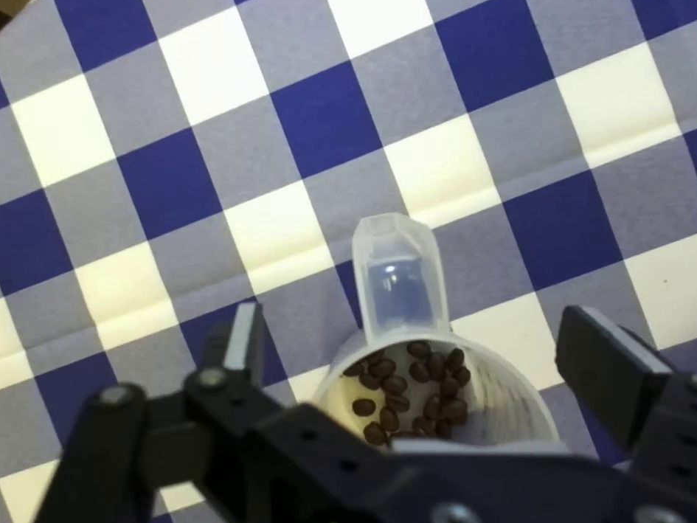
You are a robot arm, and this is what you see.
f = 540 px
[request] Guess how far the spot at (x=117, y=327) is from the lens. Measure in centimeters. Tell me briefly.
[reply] 26.3 centimeters from the camera.
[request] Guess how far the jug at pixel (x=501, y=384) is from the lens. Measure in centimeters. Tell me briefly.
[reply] 25.1 centimeters from the camera.
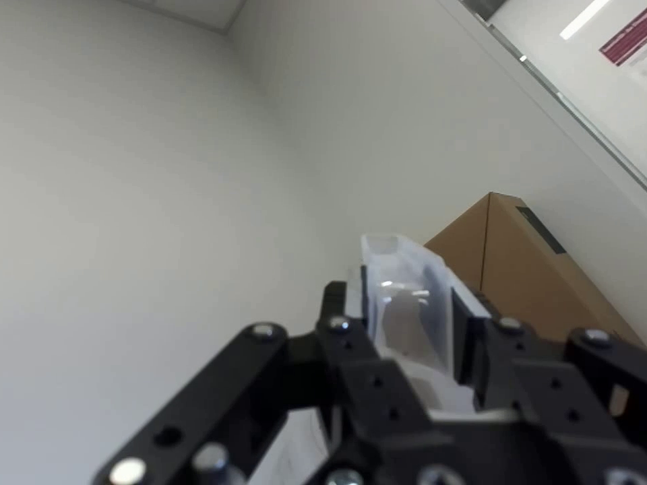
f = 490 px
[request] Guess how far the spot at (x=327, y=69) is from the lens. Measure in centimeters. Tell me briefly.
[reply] 133.1 centimeters from the camera.
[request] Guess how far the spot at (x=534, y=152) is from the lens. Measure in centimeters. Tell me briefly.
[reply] 102.1 centimeters from the camera.
